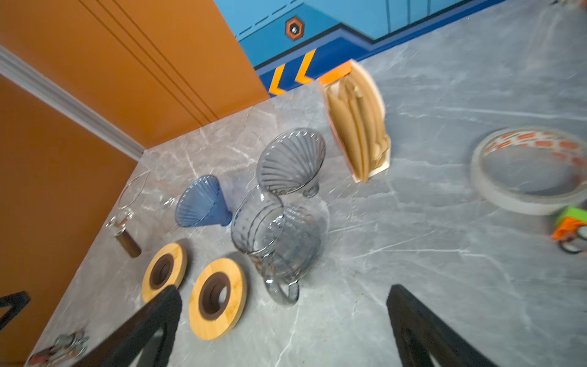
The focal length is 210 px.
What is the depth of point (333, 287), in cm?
26.2
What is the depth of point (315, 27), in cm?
45.9
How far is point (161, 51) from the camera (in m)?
0.531
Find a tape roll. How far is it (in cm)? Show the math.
Position in the image: (506, 199)
Opposite edges: (528, 126), (528, 214)
Apparent span = 214 - 126 = 88 px
Physical span: about 9.5 cm
Depth = focal length * physical span / apparent span = 210 * 9.5 / 88 = 22.7 cm
